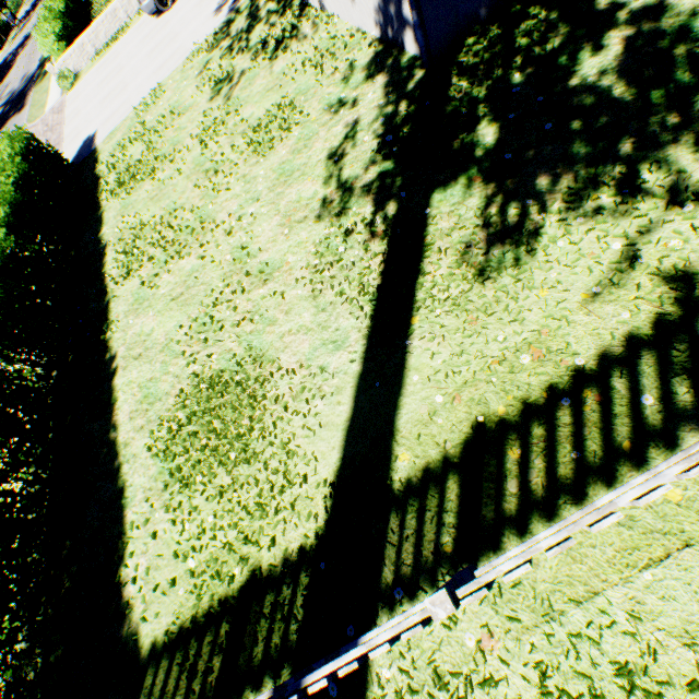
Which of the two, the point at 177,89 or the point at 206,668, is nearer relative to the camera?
the point at 206,668

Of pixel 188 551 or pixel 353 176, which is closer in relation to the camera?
pixel 188 551

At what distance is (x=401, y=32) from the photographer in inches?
247

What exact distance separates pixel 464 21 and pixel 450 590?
7856mm

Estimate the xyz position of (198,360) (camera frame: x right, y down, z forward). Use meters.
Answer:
(-2.51, 0.19, 5.79)

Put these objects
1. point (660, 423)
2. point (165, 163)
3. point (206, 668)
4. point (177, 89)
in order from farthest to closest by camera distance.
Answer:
point (177, 89) > point (165, 163) > point (206, 668) > point (660, 423)

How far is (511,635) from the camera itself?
2.82m

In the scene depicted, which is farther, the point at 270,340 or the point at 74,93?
the point at 74,93

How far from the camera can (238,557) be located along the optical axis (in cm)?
413

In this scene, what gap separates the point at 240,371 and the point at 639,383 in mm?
4678

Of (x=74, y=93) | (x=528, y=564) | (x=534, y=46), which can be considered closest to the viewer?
(x=528, y=564)

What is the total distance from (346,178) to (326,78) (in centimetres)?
325

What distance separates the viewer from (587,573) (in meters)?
2.76

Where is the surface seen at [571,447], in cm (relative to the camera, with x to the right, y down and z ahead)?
(198, 87, 312)

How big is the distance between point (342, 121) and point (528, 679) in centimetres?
799

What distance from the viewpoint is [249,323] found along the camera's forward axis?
220 inches

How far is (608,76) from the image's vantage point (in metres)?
4.39

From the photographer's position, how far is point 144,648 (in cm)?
422

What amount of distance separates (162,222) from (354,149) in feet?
16.0

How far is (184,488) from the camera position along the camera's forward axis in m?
4.85

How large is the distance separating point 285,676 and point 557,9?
30.4ft

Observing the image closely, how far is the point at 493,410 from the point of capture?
11.5ft

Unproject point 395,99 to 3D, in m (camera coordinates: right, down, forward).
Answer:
(0.81, -4.36, 6.11)
